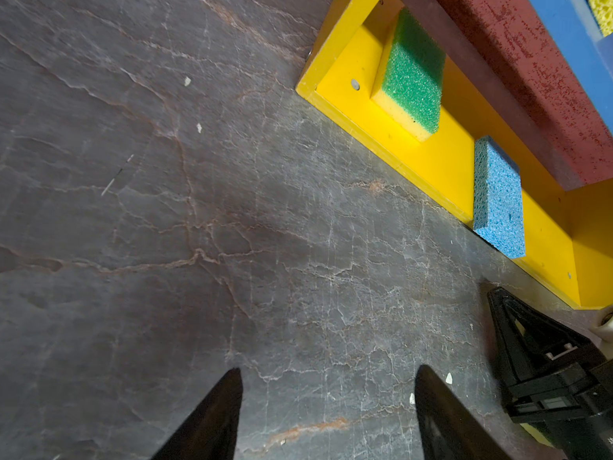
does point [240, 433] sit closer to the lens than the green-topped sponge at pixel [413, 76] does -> yep
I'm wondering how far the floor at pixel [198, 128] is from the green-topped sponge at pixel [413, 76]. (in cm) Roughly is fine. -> ~20 centimeters
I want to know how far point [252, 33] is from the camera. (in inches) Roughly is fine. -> ~8 inches
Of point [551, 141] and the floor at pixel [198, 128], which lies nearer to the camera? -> the floor at pixel [198, 128]
